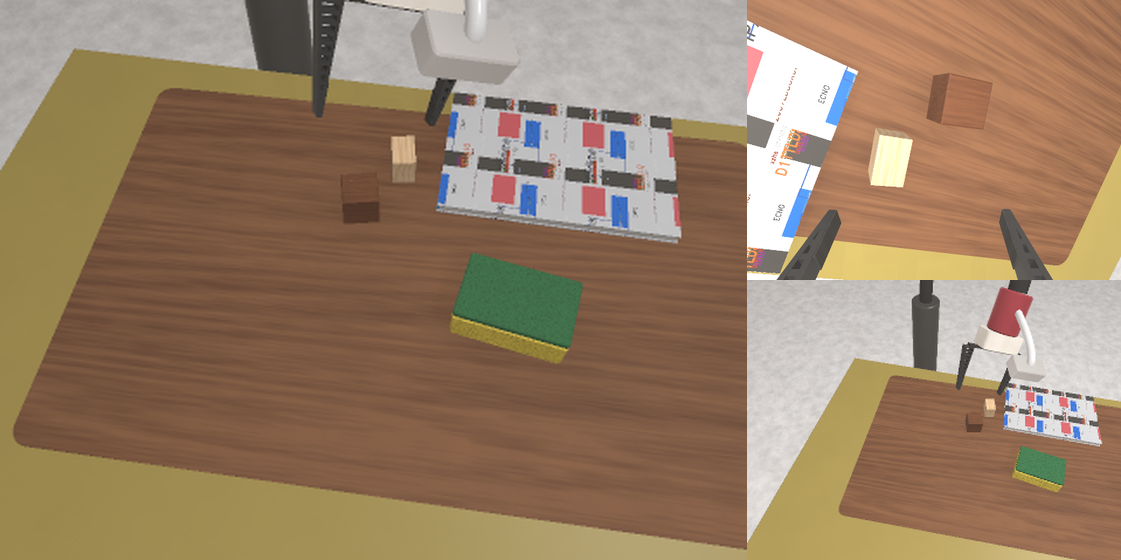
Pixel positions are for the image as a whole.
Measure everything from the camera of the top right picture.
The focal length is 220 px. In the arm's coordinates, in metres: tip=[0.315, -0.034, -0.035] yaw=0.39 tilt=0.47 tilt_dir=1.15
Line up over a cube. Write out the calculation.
Cube: at (959, 100)
Where the gripper would land: (908, 195)
Error right in the picture ≈ 0.027 m
Error up in the picture ≈ 0.074 m
Picture right, in the arm's axes = (cos(yaw), sin(yaw)) = (cos(0.39), sin(0.39)) = (0.925, 0.380)
Picture up, in the arm's axes = (-sin(yaw), cos(yaw)) = (-0.380, 0.925)
Move = error right · picture right + error up · picture up = 0.027 · (0.925, 0.380) + 0.074 · (-0.380, 0.925) = (-0.003, 0.079) m
Goal = tip + move = (0.315, -0.034) + (-0.003, 0.079) = (0.312, 0.045) m
Length of the move = √((-0.003)² + 0.079²) = 0.079 m
Lined up already (within 0.02 m)? 0.079 ≥ 0.02, so no
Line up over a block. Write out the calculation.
Block: at (889, 158)
Where the gripper would land: (908, 195)
Error right in the picture ≈ -0.016 m
Error up in the picture ≈ 0.040 m
Picture right, in the arm's axes = (cos(yaw), sin(yaw)) = (cos(0.39), sin(0.39)) = (0.925, 0.380)
Picture up, in the arm's axes = (-sin(yaw), cos(yaw)) = (-0.380, 0.925)
Move = error right · picture right + error up · picture up = -0.016 · (0.925, 0.380) + 0.040 · (-0.380, 0.925) = (-0.030, 0.031) m
Goal = tip + move = (0.315, -0.034) + (-0.030, 0.031) = (0.285, -0.003) m
Length of the move = √((-0.030)² + 0.031²) = 0.043 m
Lined up already (within 0.02 m)? 0.043 ≥ 0.02, so no
